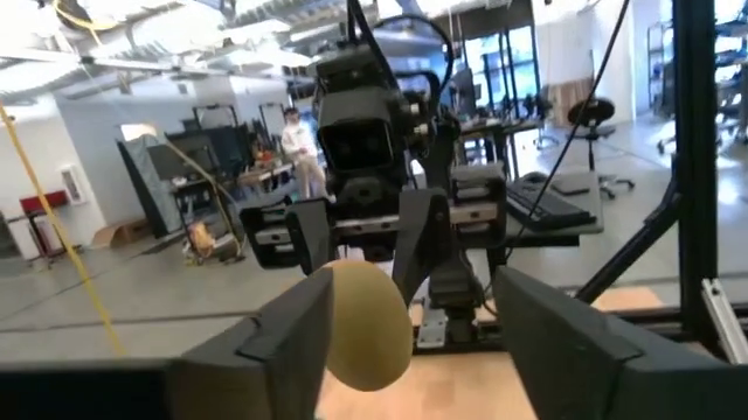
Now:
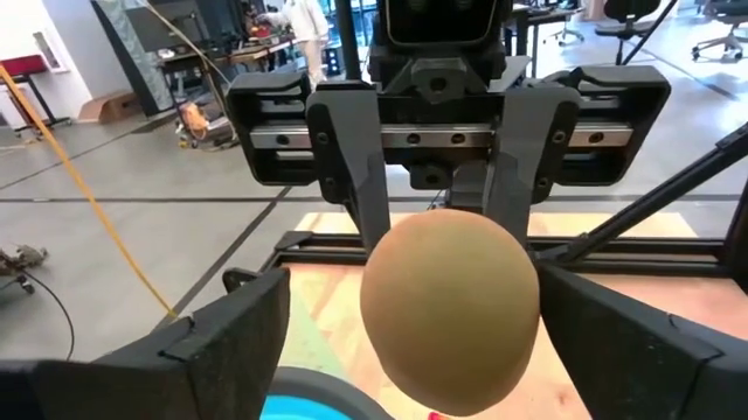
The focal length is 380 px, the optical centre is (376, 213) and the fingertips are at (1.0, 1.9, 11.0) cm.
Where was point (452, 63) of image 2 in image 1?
[370, 179]
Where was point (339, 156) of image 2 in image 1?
[304, 243]
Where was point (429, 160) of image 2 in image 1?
[374, 242]
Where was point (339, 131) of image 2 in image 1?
[303, 227]
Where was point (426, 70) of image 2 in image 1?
[355, 185]
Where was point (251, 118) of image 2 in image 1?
[257, 225]
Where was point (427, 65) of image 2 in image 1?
[355, 182]
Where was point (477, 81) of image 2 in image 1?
[391, 188]
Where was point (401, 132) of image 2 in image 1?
[349, 225]
